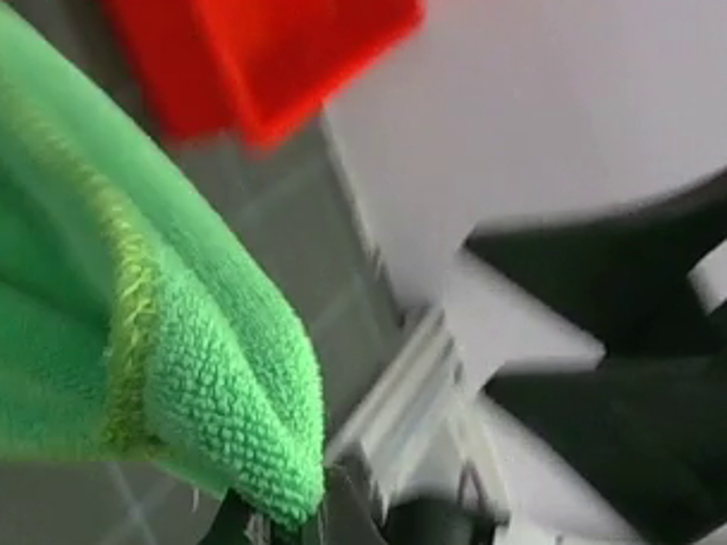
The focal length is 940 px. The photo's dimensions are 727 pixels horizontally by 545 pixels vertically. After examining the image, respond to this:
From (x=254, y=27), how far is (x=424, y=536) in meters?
0.382

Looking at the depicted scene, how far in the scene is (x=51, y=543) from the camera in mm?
486

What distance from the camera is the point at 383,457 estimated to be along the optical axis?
0.788 m

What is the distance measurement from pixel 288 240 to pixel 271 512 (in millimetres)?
602

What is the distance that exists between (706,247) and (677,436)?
0.100 m

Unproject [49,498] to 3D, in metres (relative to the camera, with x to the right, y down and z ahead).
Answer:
(-0.169, 0.121, 0.488)

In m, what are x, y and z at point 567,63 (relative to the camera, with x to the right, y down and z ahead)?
(0.164, -0.167, 0.781)

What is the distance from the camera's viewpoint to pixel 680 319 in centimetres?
35.8

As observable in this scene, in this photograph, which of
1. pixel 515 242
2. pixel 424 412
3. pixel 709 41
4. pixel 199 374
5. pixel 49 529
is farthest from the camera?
pixel 424 412

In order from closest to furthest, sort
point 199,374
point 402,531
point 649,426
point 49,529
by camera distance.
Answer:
1. point 199,374
2. point 649,426
3. point 49,529
4. point 402,531

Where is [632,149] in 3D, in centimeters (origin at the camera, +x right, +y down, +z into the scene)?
(22.0, -9.9, 79.2)

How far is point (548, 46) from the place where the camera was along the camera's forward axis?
0.781 metres

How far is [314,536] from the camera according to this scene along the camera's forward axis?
102 mm

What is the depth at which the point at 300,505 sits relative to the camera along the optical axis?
112mm

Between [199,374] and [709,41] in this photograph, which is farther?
[709,41]

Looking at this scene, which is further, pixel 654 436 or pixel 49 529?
pixel 49 529

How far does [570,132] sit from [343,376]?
28.0cm

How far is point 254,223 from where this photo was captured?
67.4 centimetres

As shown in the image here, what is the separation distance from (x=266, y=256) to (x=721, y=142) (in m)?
0.370

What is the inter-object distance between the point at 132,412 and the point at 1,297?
2.6 cm

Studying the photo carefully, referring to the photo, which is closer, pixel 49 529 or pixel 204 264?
pixel 204 264

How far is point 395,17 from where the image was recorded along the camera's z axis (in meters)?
0.776

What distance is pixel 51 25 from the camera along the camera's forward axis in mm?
528
